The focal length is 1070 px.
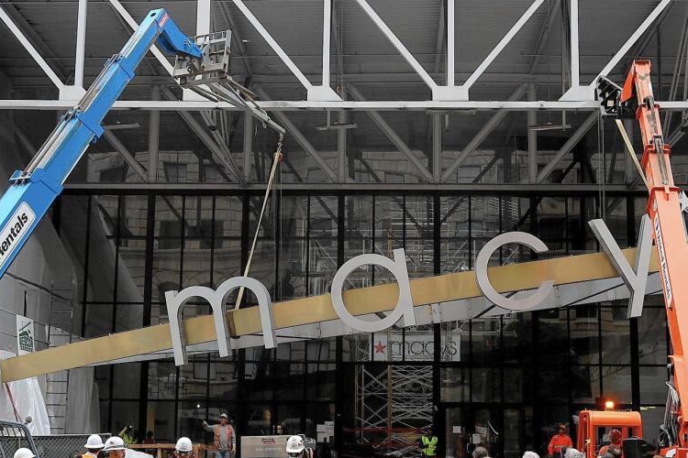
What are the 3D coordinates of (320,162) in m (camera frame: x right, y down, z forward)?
(-0.70, -2.00, 32.29)

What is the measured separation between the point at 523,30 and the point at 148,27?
1318cm

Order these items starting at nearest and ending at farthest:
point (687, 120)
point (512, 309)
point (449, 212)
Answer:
point (512, 309), point (687, 120), point (449, 212)

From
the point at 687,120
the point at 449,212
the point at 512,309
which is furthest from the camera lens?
the point at 449,212

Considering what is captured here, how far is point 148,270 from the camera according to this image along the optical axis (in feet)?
113

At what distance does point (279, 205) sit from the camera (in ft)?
112

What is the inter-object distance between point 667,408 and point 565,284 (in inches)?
263

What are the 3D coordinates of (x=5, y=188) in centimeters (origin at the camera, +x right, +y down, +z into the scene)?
(-935, -112, 2966)

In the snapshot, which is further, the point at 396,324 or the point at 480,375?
the point at 480,375

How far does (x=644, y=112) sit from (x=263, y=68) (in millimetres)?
16812

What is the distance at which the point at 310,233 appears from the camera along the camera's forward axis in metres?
34.3

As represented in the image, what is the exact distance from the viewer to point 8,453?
1784 centimetres

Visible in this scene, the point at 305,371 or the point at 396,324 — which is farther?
the point at 305,371

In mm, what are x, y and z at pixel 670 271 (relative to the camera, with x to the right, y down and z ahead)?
(4850, 634, 15781)

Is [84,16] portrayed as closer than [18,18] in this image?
Yes

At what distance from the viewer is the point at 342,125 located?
2979 centimetres

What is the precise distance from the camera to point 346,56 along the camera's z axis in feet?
103

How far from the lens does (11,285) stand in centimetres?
2735

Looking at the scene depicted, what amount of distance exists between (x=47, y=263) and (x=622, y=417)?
1727 cm

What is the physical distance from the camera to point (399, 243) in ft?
112

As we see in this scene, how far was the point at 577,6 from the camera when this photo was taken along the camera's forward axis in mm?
26314

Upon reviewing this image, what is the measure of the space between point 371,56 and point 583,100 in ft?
30.9

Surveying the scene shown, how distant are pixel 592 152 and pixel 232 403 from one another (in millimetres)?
14110
